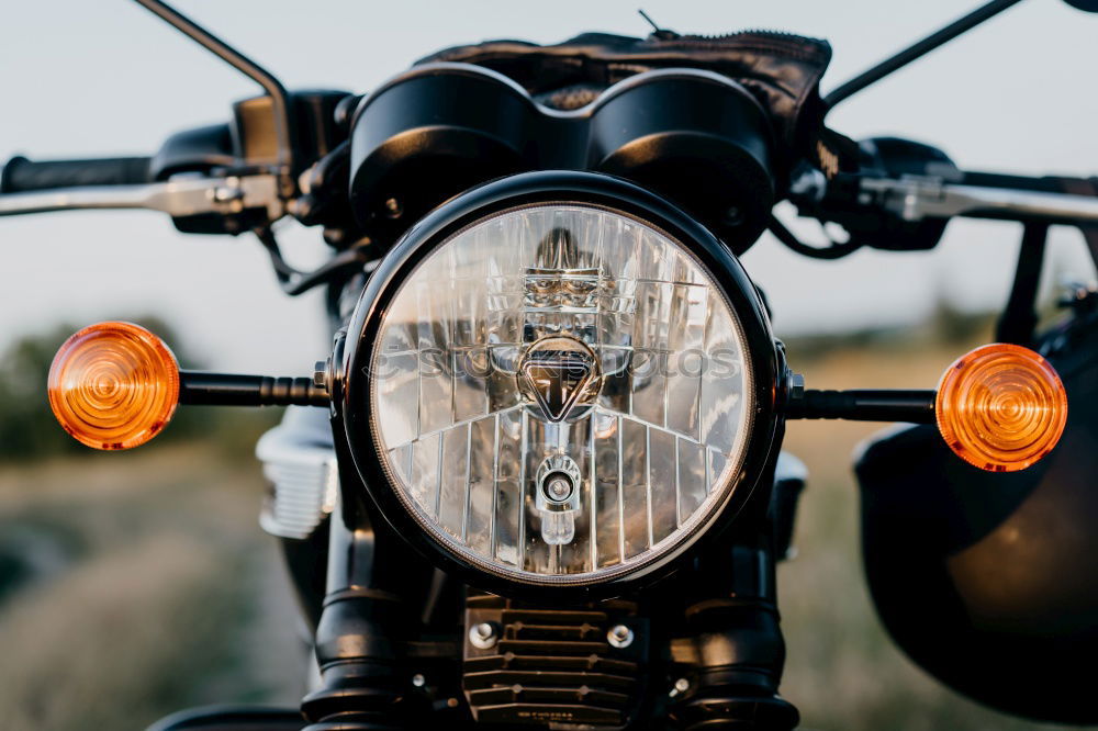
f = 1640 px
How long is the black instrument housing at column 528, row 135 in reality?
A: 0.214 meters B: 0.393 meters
A
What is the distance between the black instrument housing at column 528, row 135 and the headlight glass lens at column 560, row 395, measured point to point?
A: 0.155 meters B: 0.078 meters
A
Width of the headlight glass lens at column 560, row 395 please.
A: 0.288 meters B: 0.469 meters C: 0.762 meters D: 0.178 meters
D
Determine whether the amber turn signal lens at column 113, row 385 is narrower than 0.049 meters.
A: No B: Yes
A
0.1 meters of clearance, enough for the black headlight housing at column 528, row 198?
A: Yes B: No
B
